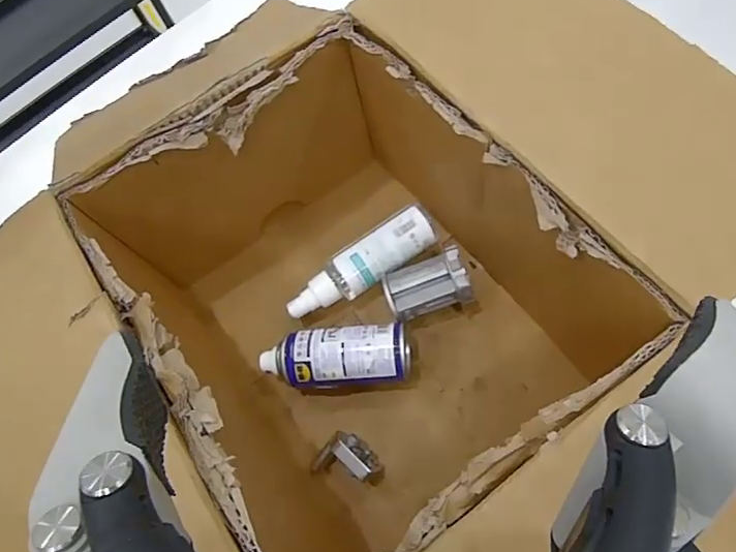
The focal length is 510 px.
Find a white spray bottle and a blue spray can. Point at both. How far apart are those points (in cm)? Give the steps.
White spray bottle: pixel (371, 257), depth: about 40.5 cm
Blue spray can: pixel (345, 357), depth: about 37.0 cm
Offset across the image: about 7.6 cm
Depth offset = 40.5 - 37.0 = 3.5 cm
Straight-line distance = sqrt(offset across the image^2 + depth offset^2) = sqrt(7.6^2 + 3.5^2) = 8.4 cm
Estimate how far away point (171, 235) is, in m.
0.400
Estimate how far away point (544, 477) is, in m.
0.223
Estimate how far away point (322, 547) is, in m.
0.310
